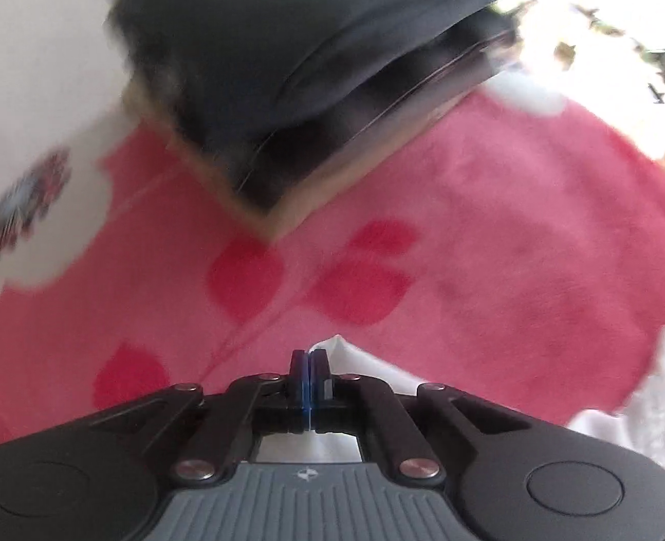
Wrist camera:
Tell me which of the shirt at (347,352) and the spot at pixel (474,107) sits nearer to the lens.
The shirt at (347,352).
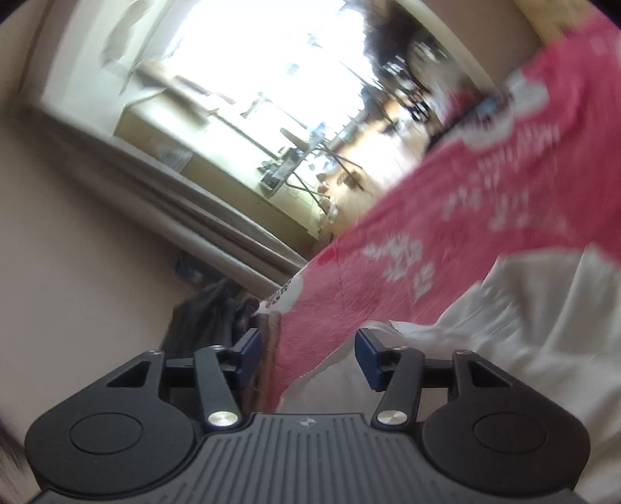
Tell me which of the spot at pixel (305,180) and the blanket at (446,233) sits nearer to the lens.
The blanket at (446,233).
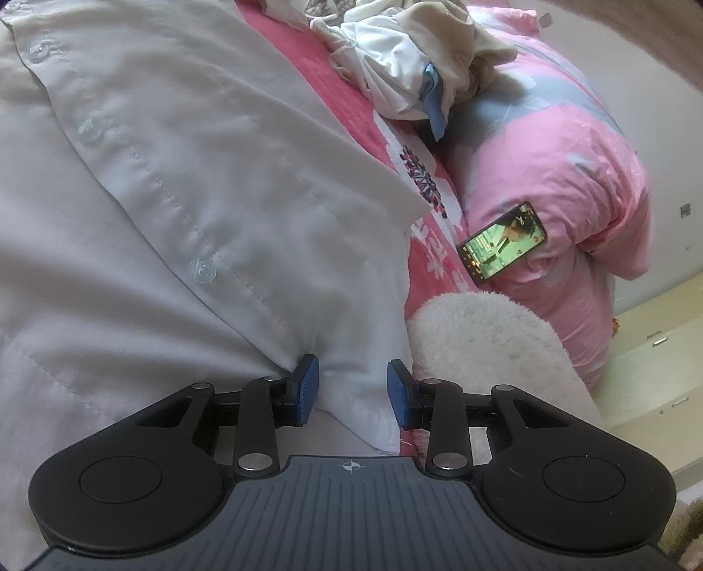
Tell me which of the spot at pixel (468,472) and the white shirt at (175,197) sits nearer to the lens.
The spot at pixel (468,472).
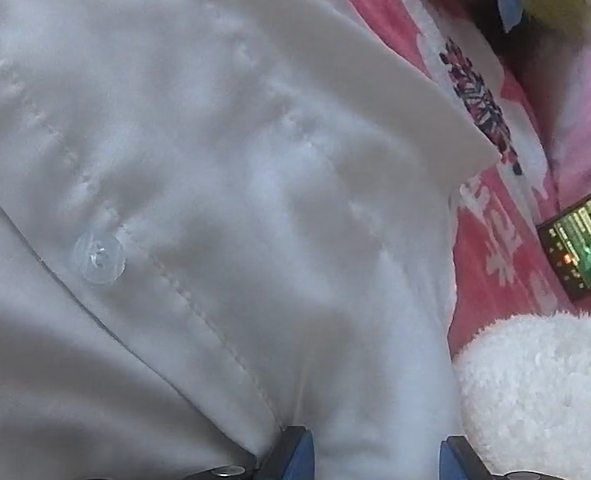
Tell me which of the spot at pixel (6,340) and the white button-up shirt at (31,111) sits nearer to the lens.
The spot at pixel (6,340).
